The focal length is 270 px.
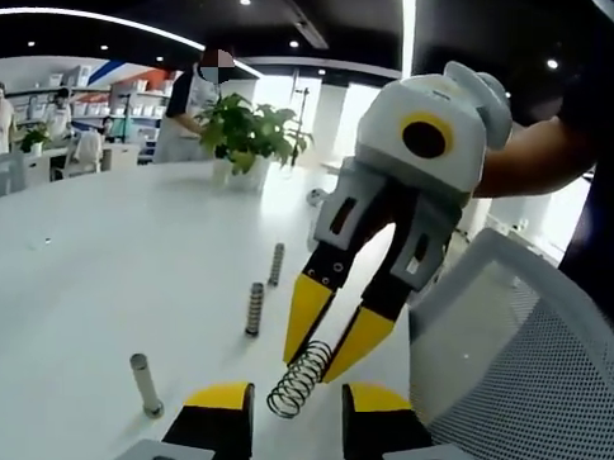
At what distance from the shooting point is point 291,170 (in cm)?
174.3

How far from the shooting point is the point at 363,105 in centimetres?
466.2

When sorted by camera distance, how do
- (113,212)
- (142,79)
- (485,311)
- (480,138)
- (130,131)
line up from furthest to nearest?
(142,79) → (130,131) → (113,212) → (485,311) → (480,138)

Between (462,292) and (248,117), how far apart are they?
75.4 cm

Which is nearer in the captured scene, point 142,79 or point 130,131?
point 130,131

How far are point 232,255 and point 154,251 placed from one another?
0.421ft

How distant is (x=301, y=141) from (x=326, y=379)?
0.95 m

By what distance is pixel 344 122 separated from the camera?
15.682 ft

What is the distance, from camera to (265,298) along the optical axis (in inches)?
12.59

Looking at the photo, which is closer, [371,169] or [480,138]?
[480,138]

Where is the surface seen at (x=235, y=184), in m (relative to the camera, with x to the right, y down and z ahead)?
(-0.240, -0.157, 0.875)

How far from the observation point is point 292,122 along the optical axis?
2.788ft

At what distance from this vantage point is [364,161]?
0.537 feet

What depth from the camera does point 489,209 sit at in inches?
157.36

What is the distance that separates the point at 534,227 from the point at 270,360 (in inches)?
174.78

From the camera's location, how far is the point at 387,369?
9.25 inches

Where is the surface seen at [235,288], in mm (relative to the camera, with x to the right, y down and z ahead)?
(-91, 73, 325)

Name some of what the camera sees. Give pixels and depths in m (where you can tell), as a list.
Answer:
- plant (245, 137): 0.789 m
- mesh chair (539, 364)
